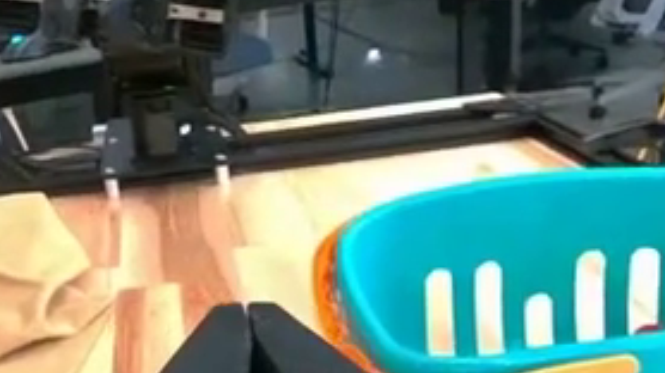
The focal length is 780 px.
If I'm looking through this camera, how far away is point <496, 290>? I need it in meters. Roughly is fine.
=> ~0.43m
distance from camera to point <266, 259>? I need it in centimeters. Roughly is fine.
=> ~58cm
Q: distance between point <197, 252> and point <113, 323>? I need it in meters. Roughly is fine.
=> ~0.12m
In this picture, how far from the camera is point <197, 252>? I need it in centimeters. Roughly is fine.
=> ~59cm
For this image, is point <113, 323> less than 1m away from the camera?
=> yes
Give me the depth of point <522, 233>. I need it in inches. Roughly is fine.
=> ~16in
